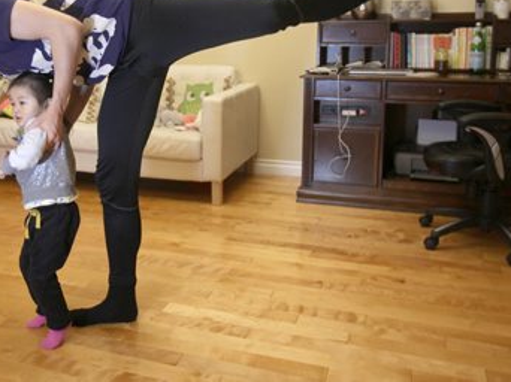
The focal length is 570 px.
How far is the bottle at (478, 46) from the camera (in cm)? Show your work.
Opposite edges: (477, 21), (477, 72)
True size: about 28.6 cm
Size in the image = 72 - 21 = 51 px
Depth = focal length * true size / size in the image = 570 * 28.6 / 51 = 319.6 cm
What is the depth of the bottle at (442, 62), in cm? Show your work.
Opposite edges: (441, 47), (441, 75)
True size: about 16.2 cm
Size in the image = 75 - 47 = 28 px
Depth = focal length * true size / size in the image = 570 * 16.2 / 28 = 329.8 cm
